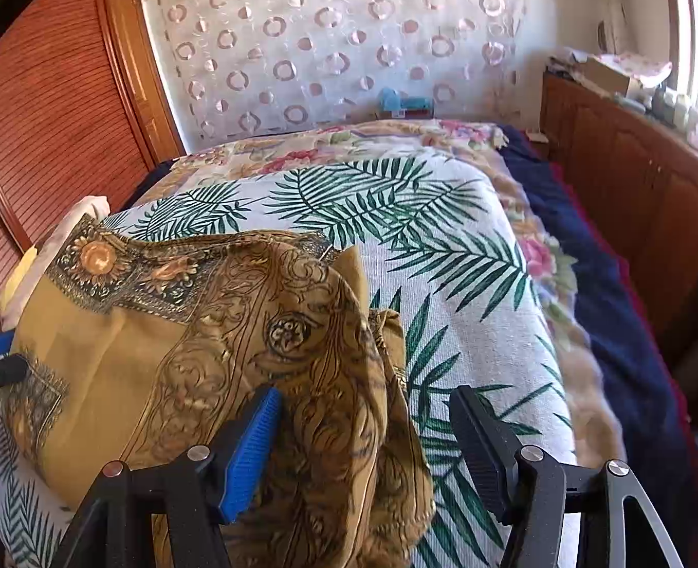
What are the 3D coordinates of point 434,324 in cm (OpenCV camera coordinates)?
(4.9, 2.3, 17.8)

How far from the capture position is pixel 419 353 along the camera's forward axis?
166 mm

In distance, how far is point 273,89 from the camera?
1664mm

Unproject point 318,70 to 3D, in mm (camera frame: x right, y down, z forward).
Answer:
(-195, -1266, 1572)

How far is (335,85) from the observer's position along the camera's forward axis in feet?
5.361

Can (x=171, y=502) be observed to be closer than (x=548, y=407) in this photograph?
Yes

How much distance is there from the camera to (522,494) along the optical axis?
55mm

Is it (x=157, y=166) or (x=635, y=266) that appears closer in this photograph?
(x=635, y=266)

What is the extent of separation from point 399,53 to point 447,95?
1.251 ft

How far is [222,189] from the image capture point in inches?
14.14

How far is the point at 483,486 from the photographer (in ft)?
0.224

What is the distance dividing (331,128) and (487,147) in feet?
2.043

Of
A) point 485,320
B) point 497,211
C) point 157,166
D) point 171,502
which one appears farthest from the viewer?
point 157,166

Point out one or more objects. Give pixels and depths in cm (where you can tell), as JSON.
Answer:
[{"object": "dark blue blanket", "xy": [603, 288], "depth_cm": 47.5}, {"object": "wooden wardrobe", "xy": [44, 113]}]

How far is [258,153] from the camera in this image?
3.780 ft

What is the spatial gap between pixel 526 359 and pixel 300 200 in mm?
240

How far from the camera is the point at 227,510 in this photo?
0.189 ft

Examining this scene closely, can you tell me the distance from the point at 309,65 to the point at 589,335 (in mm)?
1892
